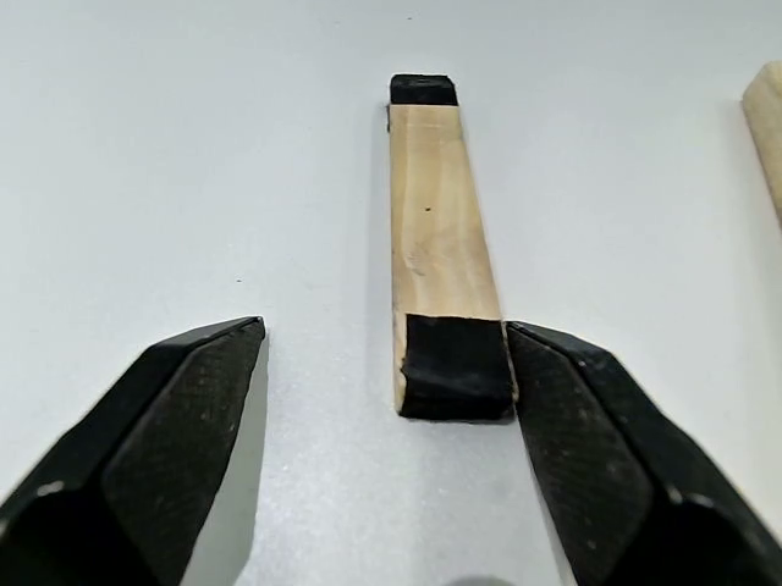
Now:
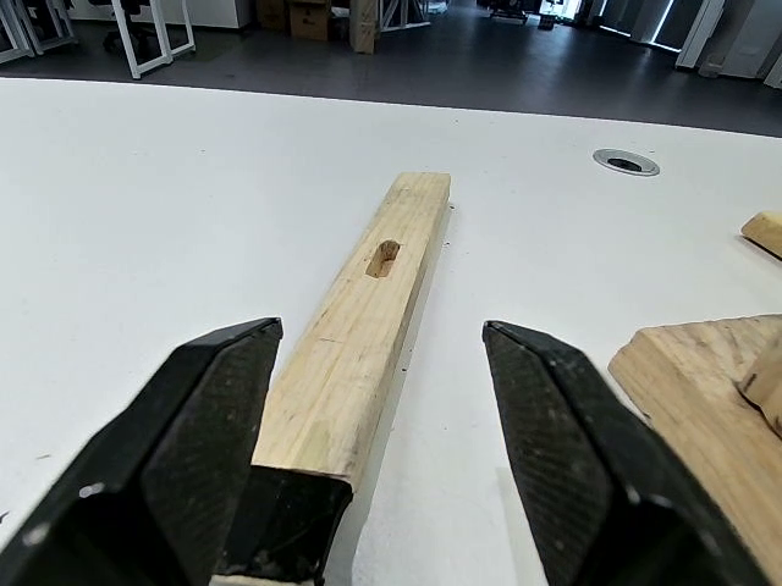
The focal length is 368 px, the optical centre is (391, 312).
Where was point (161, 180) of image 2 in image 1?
[370, 58]
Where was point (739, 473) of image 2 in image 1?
out of view
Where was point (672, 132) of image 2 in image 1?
out of view
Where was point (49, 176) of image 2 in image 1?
[211, 48]
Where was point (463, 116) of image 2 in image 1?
out of view
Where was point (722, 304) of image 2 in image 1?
out of view
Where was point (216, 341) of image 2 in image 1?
on the gripper
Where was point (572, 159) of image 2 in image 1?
out of view
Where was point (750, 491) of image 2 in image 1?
out of view
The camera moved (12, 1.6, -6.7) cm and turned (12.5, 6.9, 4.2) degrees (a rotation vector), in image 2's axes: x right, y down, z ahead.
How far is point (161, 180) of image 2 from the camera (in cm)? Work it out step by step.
In image 1: (370, 58)
Lens distortion: small
With the camera's turn undone = (370, 58) rotated by (-12.5, -6.9, -4.2) degrees = (316, 163)
Shift in x = 316 - 161 = 155 px
Pixels from centre = 316 - 391 = -75 px
Depth = (focal length * move right - pixels from centre * move ahead) / shift = (368 * 12 - (-75) * (-6.7)) / 155 = (4416 - 502.5) / 155 = 3913.5 / 155 = 25.2 cm
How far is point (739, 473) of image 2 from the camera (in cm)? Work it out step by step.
In image 1: out of view, so can't triangulate
Estimated depth ~ 11.1 cm
